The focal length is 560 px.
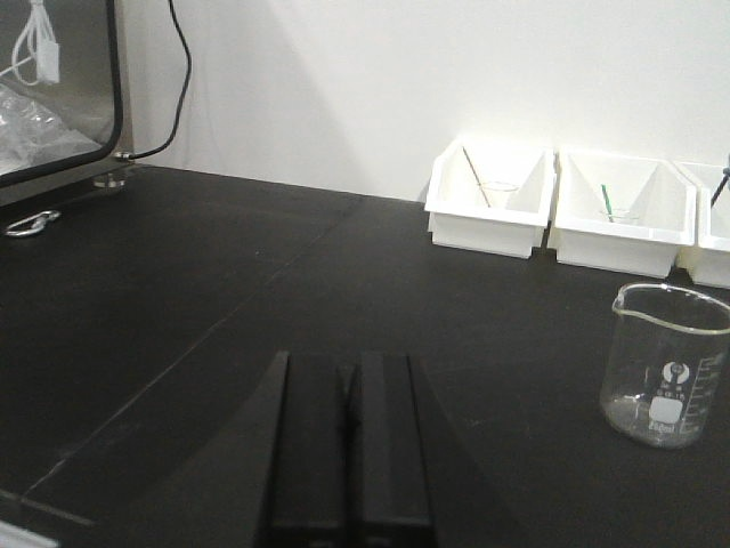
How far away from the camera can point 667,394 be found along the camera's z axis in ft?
1.25

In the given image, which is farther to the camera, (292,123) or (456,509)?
(292,123)

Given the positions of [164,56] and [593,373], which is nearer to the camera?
[593,373]

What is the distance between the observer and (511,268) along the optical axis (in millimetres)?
705

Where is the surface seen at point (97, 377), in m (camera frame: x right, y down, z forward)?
(-0.201, 0.099, 0.440)

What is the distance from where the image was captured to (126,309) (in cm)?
54.4

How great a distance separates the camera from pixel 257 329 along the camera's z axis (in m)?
0.52

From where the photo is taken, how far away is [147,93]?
3.392ft

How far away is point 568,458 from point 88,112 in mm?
813

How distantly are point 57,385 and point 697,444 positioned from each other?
0.47m

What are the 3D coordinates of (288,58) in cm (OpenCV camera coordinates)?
(-11.4, -32.3, 95.1)

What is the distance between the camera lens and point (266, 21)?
3.092 feet

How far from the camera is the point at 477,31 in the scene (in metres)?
0.86

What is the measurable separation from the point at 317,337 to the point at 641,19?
658mm

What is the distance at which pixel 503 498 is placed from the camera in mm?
347

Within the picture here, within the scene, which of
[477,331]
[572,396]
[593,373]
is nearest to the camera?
[572,396]

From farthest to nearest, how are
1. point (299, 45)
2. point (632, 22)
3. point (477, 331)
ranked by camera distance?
point (299, 45), point (632, 22), point (477, 331)

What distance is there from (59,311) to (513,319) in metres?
0.44

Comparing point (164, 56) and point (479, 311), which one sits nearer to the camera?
point (479, 311)

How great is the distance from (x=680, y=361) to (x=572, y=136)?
57.1 cm

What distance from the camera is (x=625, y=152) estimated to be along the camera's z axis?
86.0cm

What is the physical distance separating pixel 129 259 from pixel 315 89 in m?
0.45

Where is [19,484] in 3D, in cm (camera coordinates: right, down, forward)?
(-20.0, 13.9, 33.6)
